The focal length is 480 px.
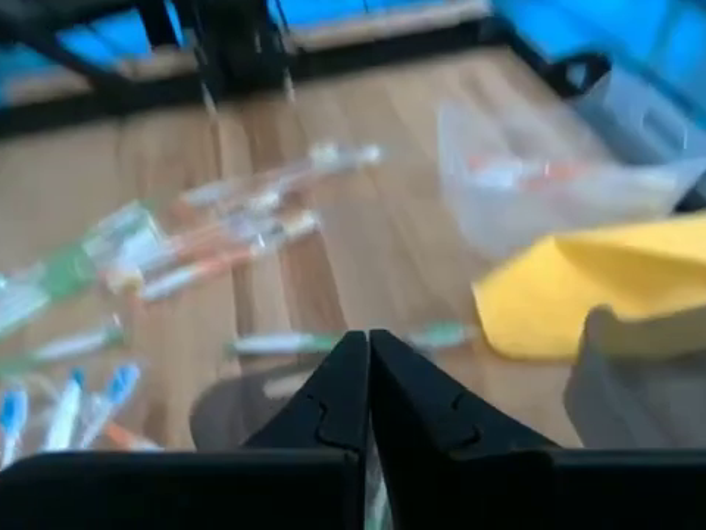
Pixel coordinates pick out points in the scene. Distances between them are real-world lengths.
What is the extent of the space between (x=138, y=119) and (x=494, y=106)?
453mm

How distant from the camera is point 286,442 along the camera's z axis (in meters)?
0.058

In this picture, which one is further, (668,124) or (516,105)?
(516,105)

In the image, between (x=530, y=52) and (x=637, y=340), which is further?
(x=530, y=52)

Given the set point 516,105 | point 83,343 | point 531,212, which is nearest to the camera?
point 83,343

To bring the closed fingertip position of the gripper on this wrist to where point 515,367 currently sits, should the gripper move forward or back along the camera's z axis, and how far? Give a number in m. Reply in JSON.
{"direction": "forward", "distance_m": 0.243}

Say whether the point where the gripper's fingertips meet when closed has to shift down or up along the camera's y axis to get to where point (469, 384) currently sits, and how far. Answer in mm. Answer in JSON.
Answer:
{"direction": "down", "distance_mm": 67}

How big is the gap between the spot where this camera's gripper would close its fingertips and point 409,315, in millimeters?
282

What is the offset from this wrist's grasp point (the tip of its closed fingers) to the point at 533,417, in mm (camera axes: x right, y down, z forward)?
(118, 85, 219)

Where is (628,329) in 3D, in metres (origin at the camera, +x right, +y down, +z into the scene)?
(0.176, 0.041, 0.312)

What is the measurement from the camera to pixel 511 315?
353 millimetres

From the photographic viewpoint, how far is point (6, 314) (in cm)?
39.9

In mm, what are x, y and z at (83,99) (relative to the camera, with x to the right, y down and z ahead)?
(-366, -225, 622)

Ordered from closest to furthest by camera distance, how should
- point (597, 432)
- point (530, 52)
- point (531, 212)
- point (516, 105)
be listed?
point (597, 432)
point (531, 212)
point (516, 105)
point (530, 52)

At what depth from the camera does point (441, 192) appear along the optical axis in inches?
19.09

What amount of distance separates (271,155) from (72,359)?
29.7cm

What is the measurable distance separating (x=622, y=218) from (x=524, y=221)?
0.277 feet

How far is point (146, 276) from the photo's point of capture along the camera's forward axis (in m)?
0.424

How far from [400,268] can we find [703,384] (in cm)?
23.1

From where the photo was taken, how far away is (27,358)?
1.223ft

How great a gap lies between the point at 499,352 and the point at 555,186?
18.4cm

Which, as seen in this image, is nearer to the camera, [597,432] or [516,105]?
[597,432]

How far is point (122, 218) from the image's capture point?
0.477 meters

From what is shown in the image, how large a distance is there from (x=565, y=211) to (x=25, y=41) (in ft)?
1.994

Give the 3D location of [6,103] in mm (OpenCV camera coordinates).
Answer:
(-475, -221, 621)

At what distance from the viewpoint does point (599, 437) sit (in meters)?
0.313

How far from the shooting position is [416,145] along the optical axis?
0.540 meters
